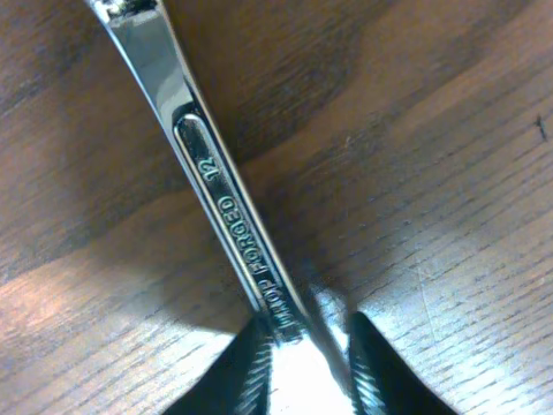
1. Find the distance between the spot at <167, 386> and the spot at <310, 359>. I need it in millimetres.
About 41 millimetres, straight-line.
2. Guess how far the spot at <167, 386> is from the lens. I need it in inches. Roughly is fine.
It's about 4 inches away.
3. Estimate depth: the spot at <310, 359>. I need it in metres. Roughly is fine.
Its depth is about 0.10 metres.
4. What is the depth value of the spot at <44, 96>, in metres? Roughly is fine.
Roughly 0.08 metres from the viewpoint.
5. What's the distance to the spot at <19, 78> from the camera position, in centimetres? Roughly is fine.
8 centimetres from the camera.
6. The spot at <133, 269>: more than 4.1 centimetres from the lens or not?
yes
